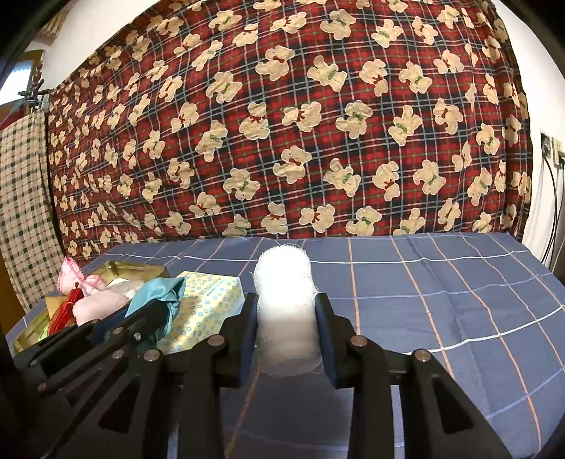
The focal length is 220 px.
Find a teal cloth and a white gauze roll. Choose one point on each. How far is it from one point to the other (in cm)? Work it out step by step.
Teal cloth: pixel (169, 290), depth ≈ 13.5 cm
White gauze roll: pixel (287, 332), depth ≈ 9.3 cm
Difference across the image ≈ 8.3 cm
Depth difference = 13.5 - 9.3 = 4.2 cm
Distance = √(difference across the image² + depth difference²) = √(8.3² + 4.2²) = 9.3 cm
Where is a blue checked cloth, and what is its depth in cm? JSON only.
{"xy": [440, 273], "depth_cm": 26.7}
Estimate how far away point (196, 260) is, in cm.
40.6
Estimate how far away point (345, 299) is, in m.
0.26
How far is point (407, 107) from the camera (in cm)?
30.4
